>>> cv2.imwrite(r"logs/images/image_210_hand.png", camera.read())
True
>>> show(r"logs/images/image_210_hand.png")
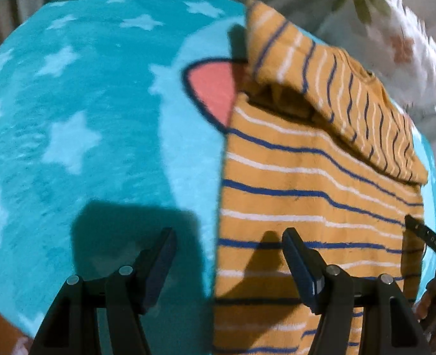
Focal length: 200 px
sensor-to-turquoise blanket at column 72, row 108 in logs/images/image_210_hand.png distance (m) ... 0.13
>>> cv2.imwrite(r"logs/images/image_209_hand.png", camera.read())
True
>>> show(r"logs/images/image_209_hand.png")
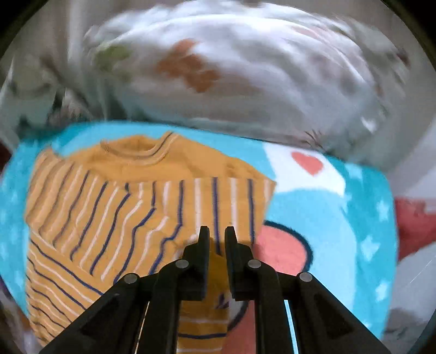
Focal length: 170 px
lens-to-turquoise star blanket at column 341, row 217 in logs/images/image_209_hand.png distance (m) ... 0.22
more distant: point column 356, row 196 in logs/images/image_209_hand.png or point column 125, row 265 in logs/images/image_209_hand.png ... point column 356, row 196 in logs/images/image_209_hand.png
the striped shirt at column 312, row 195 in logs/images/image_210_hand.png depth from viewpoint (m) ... 0.15
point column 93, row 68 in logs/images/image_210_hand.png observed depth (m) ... 0.15
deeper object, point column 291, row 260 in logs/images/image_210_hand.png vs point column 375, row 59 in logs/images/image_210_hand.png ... point column 375, row 59 in logs/images/image_210_hand.png
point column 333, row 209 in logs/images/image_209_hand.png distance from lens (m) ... 0.22
